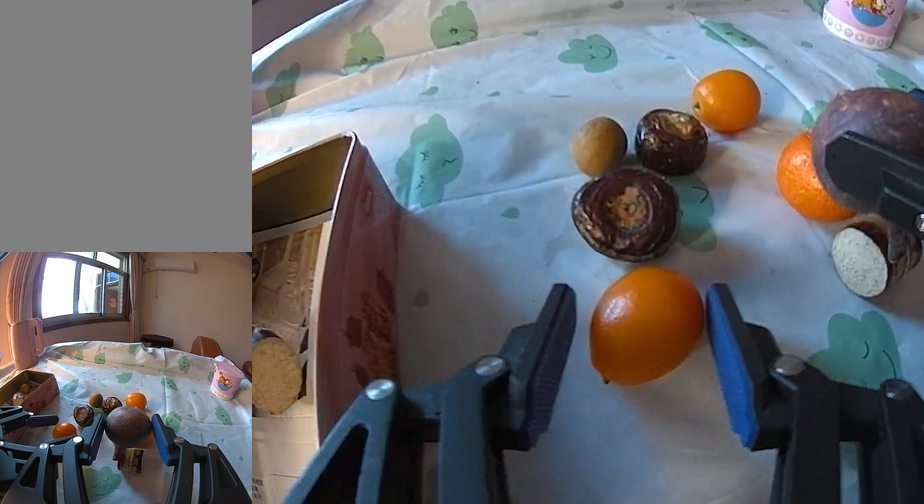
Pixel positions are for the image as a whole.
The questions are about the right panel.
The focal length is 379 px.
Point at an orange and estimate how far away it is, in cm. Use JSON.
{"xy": [645, 325], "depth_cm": 10.0}
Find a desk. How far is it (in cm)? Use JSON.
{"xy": [527, 73], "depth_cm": 25.2}
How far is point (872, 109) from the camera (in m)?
0.098
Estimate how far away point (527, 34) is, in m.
0.291
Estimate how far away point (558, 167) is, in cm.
18.4
